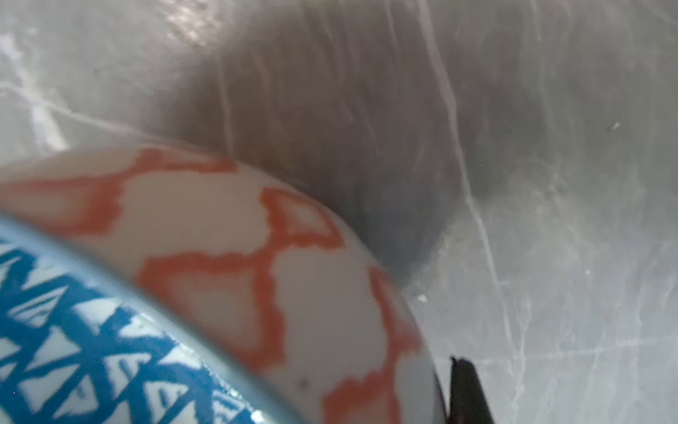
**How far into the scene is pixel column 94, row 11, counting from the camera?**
about 11.5 cm

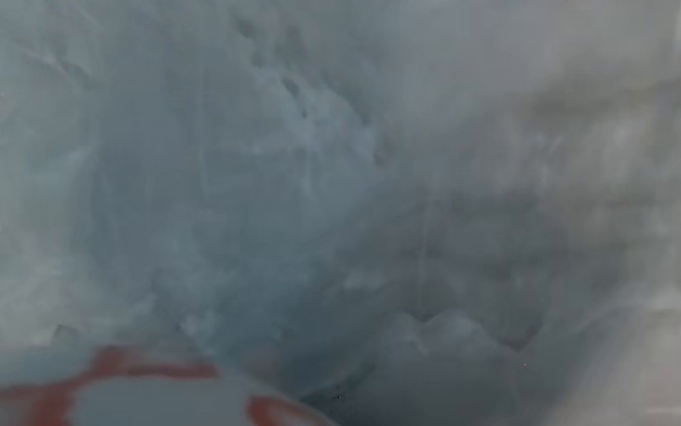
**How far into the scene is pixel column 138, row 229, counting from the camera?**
about 14.8 cm

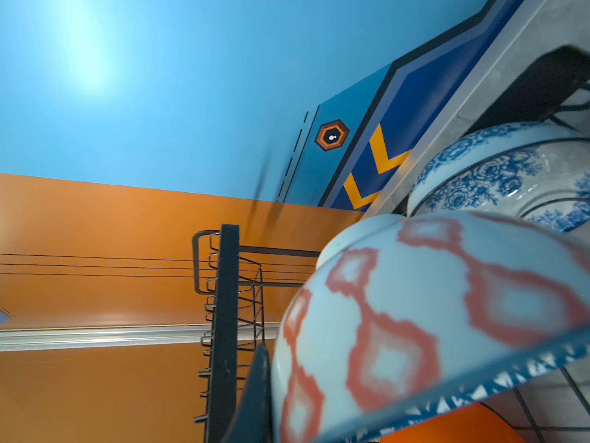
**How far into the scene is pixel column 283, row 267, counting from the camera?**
about 61.1 cm

